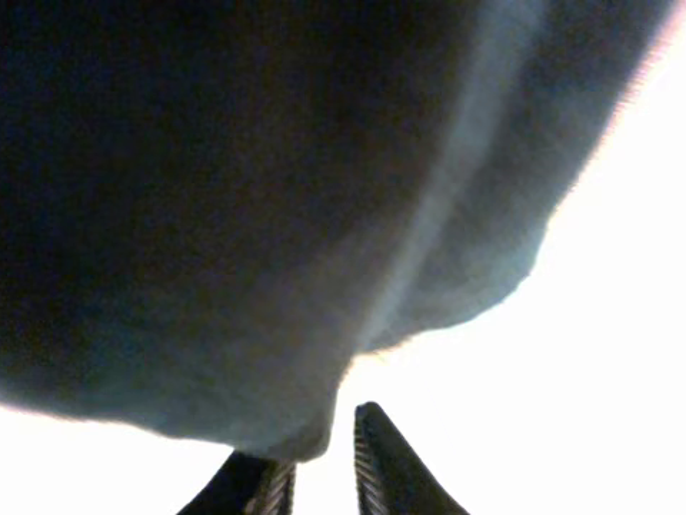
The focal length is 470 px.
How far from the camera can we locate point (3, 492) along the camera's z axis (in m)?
0.233

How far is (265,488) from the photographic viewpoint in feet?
0.200

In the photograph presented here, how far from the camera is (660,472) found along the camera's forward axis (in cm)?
23.7

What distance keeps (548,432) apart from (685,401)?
0.242ft

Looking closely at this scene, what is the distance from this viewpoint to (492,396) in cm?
24.8

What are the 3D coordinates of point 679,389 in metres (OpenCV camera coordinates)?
(0.175, 0.069, 0.248)

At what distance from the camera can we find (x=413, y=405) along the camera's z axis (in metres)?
0.246

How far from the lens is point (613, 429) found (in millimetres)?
243

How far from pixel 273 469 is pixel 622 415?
9.47 inches

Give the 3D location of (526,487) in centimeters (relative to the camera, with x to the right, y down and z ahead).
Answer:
(9.2, 11.5, 23.5)

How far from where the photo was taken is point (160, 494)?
0.764ft

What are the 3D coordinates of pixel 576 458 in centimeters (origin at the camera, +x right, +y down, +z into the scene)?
(11.8, 10.2, 23.9)

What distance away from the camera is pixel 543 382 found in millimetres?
249

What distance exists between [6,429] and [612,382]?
325 mm

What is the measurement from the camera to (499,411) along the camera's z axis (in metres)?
0.245
